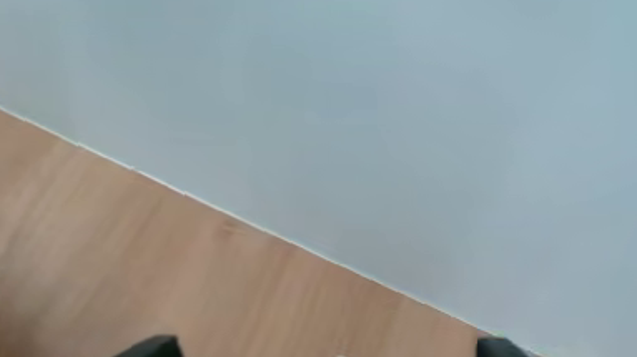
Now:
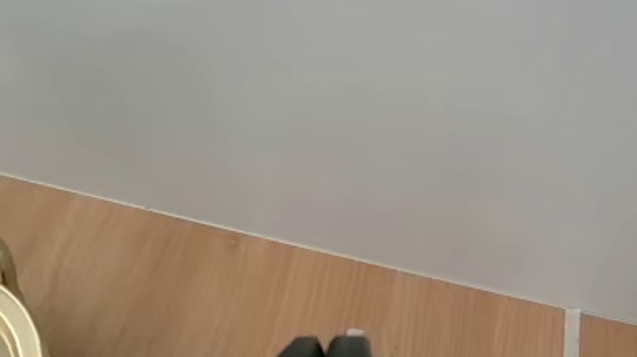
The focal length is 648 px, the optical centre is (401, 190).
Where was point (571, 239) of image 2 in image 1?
[612, 315]
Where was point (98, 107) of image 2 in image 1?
[91, 57]
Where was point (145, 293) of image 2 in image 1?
[116, 272]
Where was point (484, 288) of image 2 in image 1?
[497, 332]
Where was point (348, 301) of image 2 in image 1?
[343, 321]
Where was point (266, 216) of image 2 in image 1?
[268, 210]
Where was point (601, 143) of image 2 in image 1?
out of view
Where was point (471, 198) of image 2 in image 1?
[509, 251]
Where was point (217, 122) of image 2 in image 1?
[228, 105]
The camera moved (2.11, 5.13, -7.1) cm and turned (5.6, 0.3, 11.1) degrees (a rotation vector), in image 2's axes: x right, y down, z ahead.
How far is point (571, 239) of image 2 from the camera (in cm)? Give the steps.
Match in image 1: (612, 315)
Lens distortion: small
With the camera's turn undone = (612, 315) rotated by (-5.6, -0.3, -11.1) degrees = (639, 337)
Shift in y = 337 - 239 = 98 px
Pixels from centre = 337 - 190 = 147 px
Depth = (focal length * move down - pixels from centre * move ahead) / shift = (648 * 5.13 - 147 * (-7.1)) / 98 = (3324.24 - (-1043.7)) / 98 = 4367.94 / 98 = 44.6 cm
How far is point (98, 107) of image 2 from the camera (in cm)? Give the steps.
Match in image 1: (91, 57)
Lens distortion: small
With the camera's turn undone = (91, 57) rotated by (-5.6, -0.3, -11.1) degrees = (77, 183)
Shift in y = 183 - 107 = 76 px
Pixels from centre = 183 - 190 = -7 px
Depth = (focal length * move down - pixels from centre * move ahead) / shift = (648 * 5.13 - (-7) * (-7.1)) / 76 = (3324.24 - 49.7) / 76 = 3274.54 / 76 = 43.1 cm
